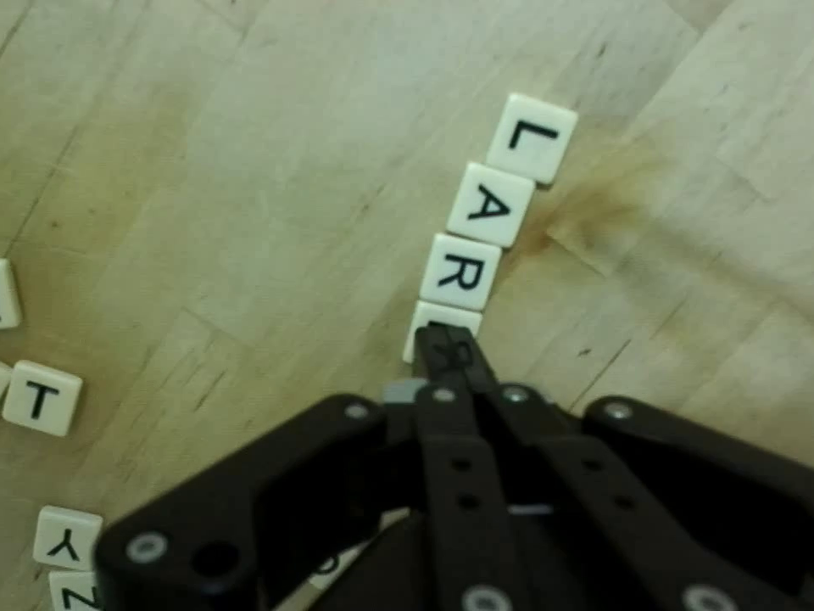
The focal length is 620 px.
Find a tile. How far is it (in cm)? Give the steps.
Position in the image: (536, 128)
Endpoints: (518, 174), (545, 102)
Span in the image = sqrt((545 - 518)^2 + (174 - 102)^2) = 77 px
Physical span ≈ 1.9 cm
Distance = focal length * physical span / span in the image = 620 * 1.9 / 77 = 15.3 cm
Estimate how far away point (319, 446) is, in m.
0.11
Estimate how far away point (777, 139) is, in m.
0.16
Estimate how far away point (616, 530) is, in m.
0.08
